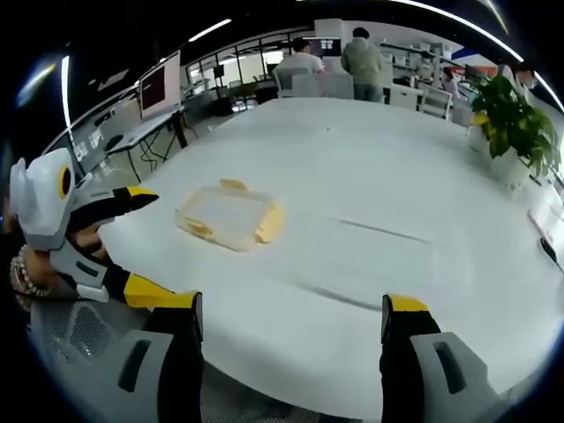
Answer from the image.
| camera range to the spot at 422,222 (cm) | 22.9 |
| camera range to the spot at 295,107 (cm) | 82.0 |
| camera range to the spot at 278,365 (cm) | 13.5 |
| camera range to the spot at 141,310 (cm) | 18.2 |
| camera range to the spot at 277,158 (cm) | 41.7 |
